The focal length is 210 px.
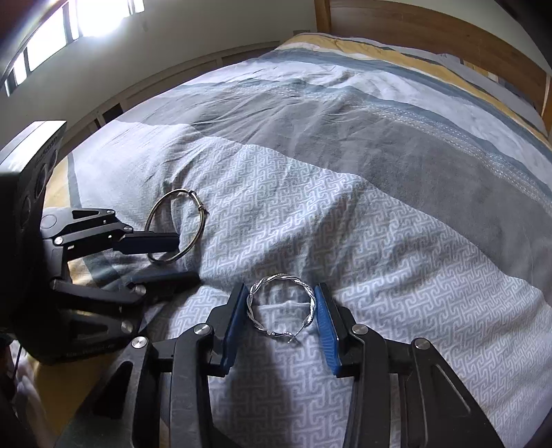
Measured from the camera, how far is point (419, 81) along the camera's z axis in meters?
0.422

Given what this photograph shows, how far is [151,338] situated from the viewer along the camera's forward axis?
9.7cm

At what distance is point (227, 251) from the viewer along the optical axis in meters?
0.127

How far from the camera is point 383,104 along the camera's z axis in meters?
0.259

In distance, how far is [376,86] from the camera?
1.092 feet

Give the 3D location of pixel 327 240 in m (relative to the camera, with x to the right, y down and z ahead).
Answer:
(0.027, 0.003, 0.123)

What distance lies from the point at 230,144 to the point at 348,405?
0.234m

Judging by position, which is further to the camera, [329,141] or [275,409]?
[329,141]

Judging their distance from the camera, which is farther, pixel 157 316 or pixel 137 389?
pixel 157 316

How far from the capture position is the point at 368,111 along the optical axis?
236mm

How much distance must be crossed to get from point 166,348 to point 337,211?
120 millimetres

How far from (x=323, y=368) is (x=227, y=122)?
28.1cm

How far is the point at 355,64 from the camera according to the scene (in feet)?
1.788

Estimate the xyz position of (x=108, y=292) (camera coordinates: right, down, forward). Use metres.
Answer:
(-0.098, 0.033, 0.088)

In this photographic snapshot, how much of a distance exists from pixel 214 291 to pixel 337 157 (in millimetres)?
141

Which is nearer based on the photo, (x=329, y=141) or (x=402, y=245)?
(x=402, y=245)

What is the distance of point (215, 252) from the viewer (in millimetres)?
127
